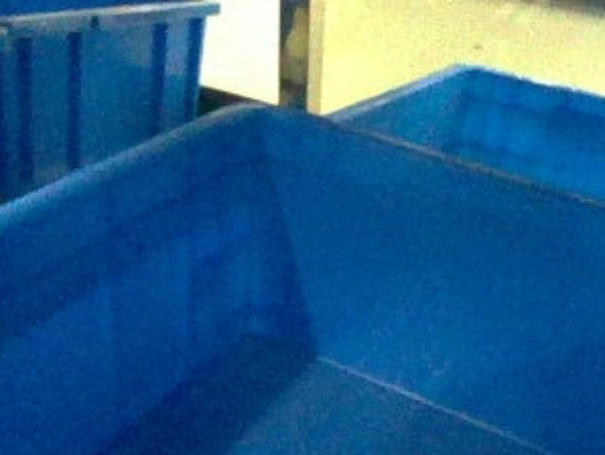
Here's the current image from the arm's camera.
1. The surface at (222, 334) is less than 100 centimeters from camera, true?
yes
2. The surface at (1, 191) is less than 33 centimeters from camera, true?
no
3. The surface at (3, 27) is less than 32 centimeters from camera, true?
no
